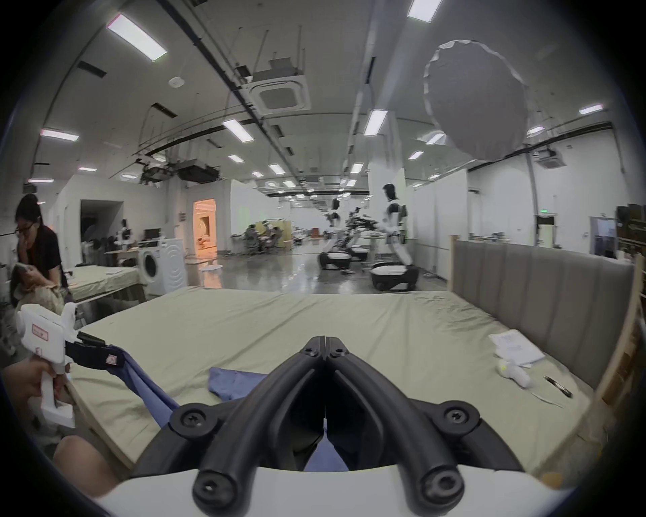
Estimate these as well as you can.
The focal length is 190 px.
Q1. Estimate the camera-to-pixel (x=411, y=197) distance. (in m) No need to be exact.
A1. 4.2

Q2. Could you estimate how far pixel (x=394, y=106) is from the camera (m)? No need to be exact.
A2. 5.0

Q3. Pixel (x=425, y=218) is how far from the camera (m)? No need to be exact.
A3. 3.6

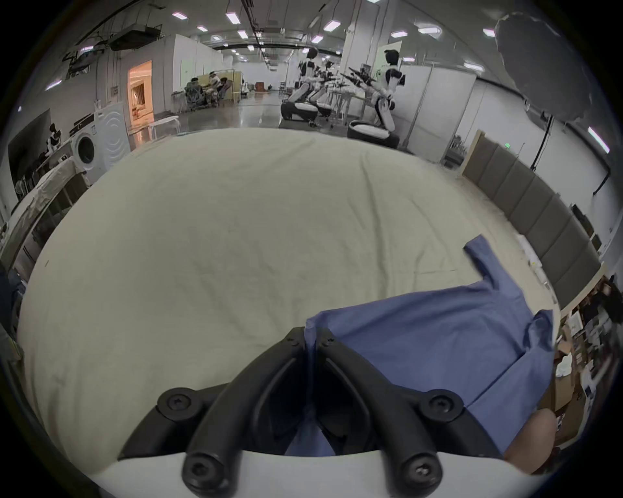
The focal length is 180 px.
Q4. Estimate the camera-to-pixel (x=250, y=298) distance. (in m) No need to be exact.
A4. 0.2

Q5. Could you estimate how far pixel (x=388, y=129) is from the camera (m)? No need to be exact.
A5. 2.1

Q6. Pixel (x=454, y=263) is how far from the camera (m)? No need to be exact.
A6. 0.3

